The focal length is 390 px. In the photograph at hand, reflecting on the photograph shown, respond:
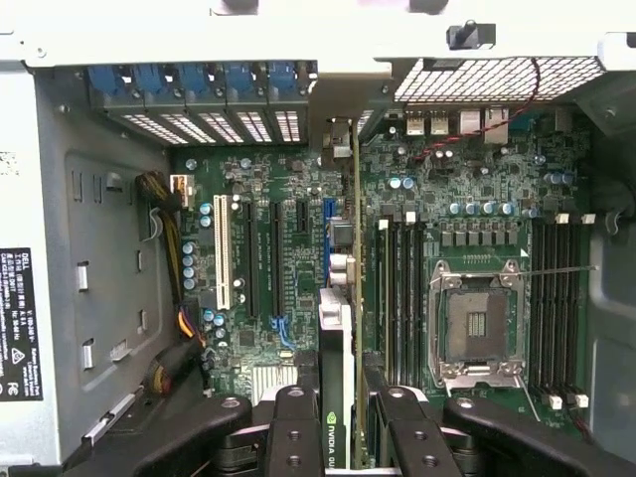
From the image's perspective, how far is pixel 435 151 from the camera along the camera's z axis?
296mm

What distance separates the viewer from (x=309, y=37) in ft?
0.49

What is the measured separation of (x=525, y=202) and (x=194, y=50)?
0.869 feet

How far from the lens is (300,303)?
306 mm

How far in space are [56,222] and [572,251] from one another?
0.34m

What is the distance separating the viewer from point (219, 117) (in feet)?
0.71

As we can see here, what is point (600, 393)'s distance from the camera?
0.30m

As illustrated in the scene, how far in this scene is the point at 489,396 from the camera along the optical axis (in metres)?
0.31

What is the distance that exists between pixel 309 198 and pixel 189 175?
0.300 ft

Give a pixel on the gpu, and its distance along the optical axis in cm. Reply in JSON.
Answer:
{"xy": [337, 339], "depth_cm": 13.2}

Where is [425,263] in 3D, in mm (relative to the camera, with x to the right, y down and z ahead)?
(85, 16, 306)

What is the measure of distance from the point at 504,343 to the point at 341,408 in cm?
22.8

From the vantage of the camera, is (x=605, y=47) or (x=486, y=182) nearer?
(x=605, y=47)

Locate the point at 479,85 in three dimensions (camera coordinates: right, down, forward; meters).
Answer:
(0.096, -0.093, 0.229)

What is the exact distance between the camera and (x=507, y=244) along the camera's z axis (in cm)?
30.6

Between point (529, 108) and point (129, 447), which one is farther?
point (529, 108)

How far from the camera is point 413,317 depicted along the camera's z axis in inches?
12.10

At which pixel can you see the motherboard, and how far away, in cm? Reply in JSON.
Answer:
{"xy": [298, 288], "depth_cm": 30.5}

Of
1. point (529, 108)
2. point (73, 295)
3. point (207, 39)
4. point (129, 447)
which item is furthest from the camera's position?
point (529, 108)
